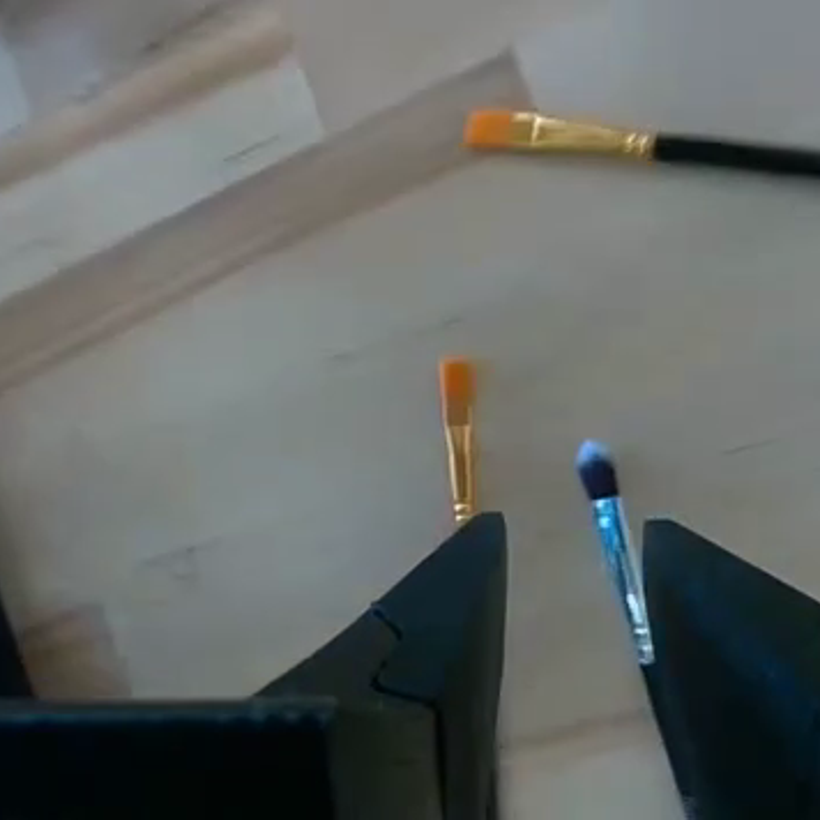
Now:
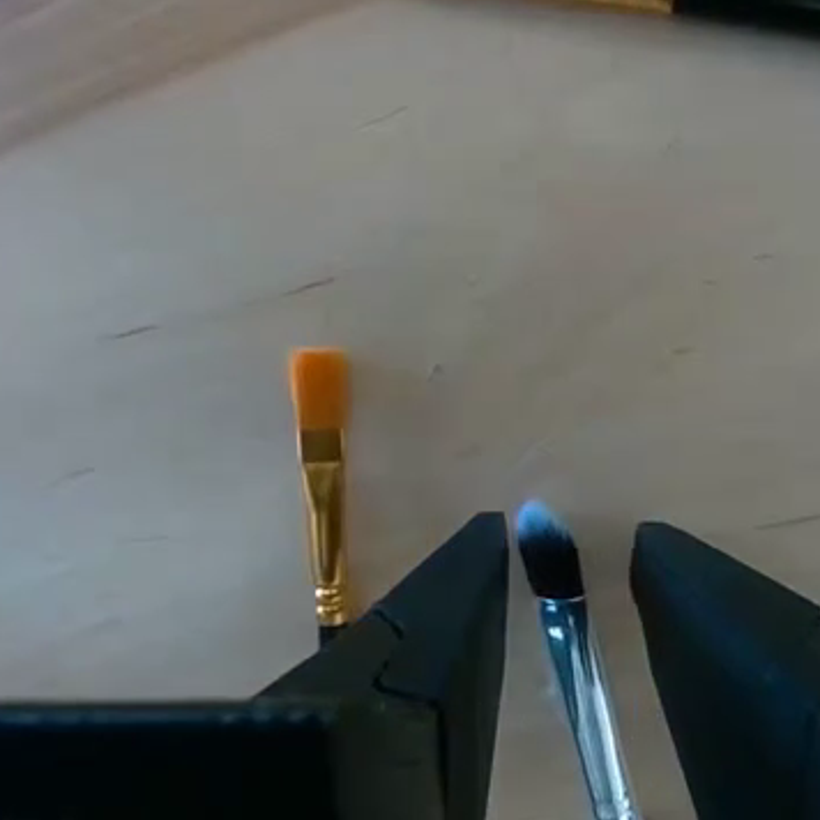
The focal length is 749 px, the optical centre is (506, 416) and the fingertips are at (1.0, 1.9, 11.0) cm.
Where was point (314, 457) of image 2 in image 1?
[453, 422]
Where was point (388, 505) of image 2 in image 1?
[502, 451]
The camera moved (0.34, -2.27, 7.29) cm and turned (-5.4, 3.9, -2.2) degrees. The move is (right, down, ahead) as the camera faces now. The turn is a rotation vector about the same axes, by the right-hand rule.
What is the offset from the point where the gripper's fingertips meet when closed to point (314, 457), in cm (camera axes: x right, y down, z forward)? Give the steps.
Match in image 1: (453, 422)
Lens distortion: small
With the camera's turn undone = (453, 422) rotated by (5.4, -3.9, 2.2) degrees = (402, 348)
Disparity in y = 348 − 457 = -109 px
Pixels from centre = 348 − 416 = -68 px
Depth = (focal length × move down − pixels from centre × move ahead) / disparity = (749 × (-2.27) − (-68) × 7.29) / (-109) = (-1700.23 − (-495.72)) / (-109) = -1204.51 / (-109) = 11.1 cm
Right of the camera = (x − centre x) × depth / focal length = (314 − 506) × 11.1 / 749 = -2.8 cm
Down from the camera = (y − centre y) × depth / focal length = (457 − 416) × 11.1 / 749 = 0.6 cm
From the fingertips = (right, down, depth) − fingertips = (-2.8, 0.6, 11.1) − (1.0, 1.9, 11.0) = (-3.8, -1.3, 0.1) cm
Between the fingers? maybe
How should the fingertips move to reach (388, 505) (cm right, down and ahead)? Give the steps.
Match in image 1: (502, 451)
Lens distortion: small
With the camera's turn undone = (502, 451) rotated by (5.4, -3.9, 2.2) degrees = (451, 379)
Disparity in y = 379 − 505 = -126 px
Pixels from centre = 379 − 416 = -37 px
Depth = (focal length × move down − pixels from centre × move ahead) / disparity = (749 × (-2.27) − (-37) × 7.29) / (-126) = (-1700.23 − (-269.73)) / (-126) = -1430.5 / (-126) = 11.4 cm
Right of the camera = (x − centre x) × depth / focal length = (388 − 506) × 11.4 / 749 = -1.8 cm
Down from the camera = (y − centre y) × depth / focal length = (505 − 416) × 11.4 / 749 = 1.4 cm
From the fingertips = (right, down, depth) − fingertips = (-1.8, 1.4, 11.4) − (1.0, 1.9, 11.0) = (-2.8, -0.5, 0.4) cm
Between the fingers? maybe
